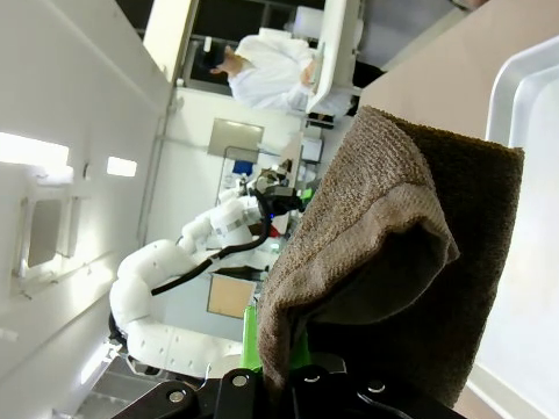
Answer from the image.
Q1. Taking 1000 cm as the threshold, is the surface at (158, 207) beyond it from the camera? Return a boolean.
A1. False

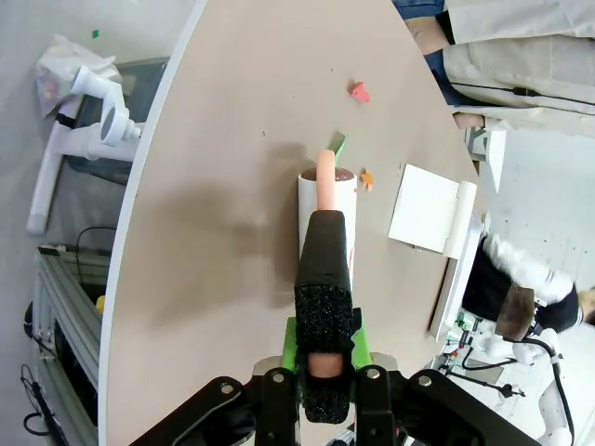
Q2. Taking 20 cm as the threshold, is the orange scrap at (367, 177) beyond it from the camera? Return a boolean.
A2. True

